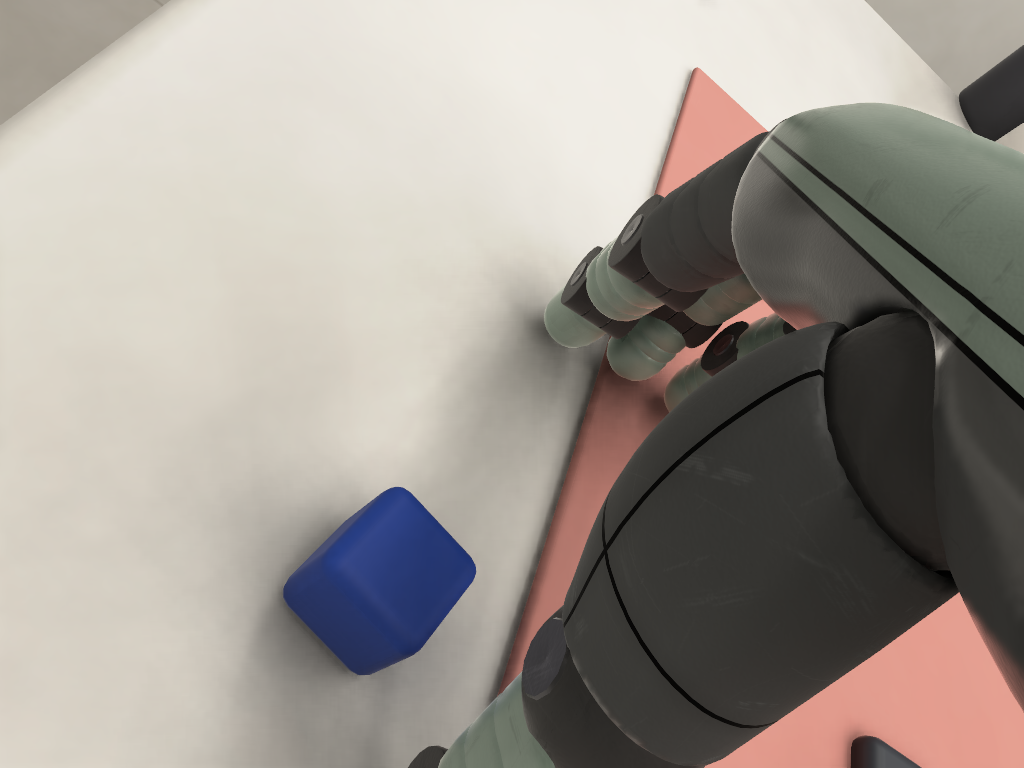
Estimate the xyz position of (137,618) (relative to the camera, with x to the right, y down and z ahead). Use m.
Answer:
(-0.069, 0.043, 0.156)

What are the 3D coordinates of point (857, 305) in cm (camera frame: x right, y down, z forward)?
(4.1, -0.9, 10.1)

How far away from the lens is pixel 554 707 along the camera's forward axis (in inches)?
4.43

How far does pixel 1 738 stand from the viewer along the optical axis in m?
0.137

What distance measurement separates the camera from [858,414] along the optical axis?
8.7 cm

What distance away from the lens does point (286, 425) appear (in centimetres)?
19.2

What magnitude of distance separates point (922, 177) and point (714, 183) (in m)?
0.064

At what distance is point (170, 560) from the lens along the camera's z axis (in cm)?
16.4

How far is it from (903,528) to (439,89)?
0.231 metres

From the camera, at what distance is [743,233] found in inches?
5.19

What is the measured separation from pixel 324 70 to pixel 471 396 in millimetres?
108

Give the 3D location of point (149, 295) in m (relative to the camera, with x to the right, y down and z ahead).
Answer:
(-0.079, -0.019, 0.187)

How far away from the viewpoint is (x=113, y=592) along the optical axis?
0.512ft

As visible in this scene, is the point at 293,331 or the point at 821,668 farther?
the point at 293,331

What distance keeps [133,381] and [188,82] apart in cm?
8.9

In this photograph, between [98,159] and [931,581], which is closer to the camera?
[931,581]

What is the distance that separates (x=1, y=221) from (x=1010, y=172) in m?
0.179

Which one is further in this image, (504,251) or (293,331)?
(504,251)

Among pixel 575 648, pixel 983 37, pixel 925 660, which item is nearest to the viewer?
pixel 575 648

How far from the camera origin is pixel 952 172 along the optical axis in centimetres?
9.8

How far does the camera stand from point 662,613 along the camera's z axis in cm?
9.9

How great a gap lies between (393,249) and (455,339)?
3.0 centimetres

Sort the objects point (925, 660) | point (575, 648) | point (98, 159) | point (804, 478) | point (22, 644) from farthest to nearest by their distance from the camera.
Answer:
1. point (925, 660)
2. point (98, 159)
3. point (22, 644)
4. point (575, 648)
5. point (804, 478)
